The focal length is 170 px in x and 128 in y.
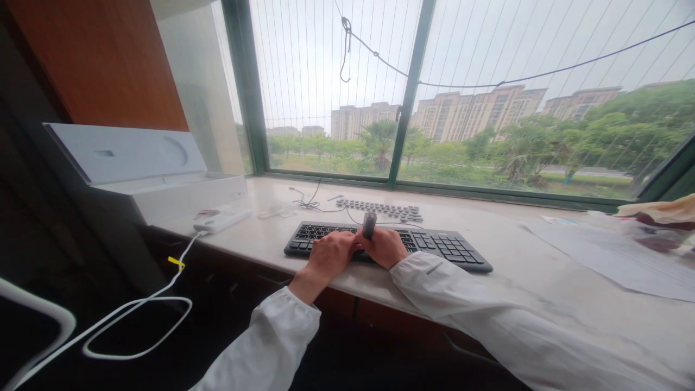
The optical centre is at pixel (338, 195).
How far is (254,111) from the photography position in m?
1.036

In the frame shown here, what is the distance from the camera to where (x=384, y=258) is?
0.308 m

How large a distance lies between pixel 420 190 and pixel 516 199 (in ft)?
1.350

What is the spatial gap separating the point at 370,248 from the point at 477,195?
817mm

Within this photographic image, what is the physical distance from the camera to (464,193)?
83.9 cm

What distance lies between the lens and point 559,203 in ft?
2.417

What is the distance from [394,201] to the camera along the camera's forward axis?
72.5 cm

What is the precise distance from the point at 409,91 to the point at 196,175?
106.1 cm

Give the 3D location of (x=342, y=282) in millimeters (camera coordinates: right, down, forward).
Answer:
(7, 203, 295)

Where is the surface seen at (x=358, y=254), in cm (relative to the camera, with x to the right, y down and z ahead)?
(4.3, 17.3, 36.9)

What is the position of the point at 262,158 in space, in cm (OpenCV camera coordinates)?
(-55.0, -35.0, 121.8)

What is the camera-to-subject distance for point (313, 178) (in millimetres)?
1005

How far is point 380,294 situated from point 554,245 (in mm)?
512

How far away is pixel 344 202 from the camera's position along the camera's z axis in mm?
705

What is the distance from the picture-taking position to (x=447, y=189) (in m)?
0.862

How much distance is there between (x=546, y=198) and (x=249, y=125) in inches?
65.62

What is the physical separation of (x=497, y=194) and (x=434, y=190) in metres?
0.266

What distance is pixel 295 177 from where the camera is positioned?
1.045 m
